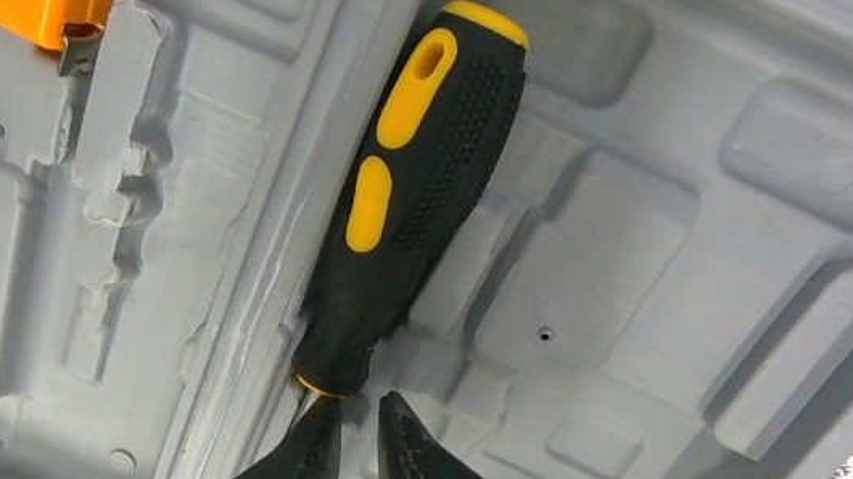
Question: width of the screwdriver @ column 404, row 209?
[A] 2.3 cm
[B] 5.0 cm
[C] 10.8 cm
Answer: A

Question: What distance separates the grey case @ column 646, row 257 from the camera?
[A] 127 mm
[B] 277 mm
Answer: A

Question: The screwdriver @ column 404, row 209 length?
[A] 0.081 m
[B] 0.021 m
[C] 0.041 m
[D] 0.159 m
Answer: A

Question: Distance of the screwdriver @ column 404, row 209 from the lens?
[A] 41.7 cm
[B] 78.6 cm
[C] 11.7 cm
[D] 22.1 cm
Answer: C

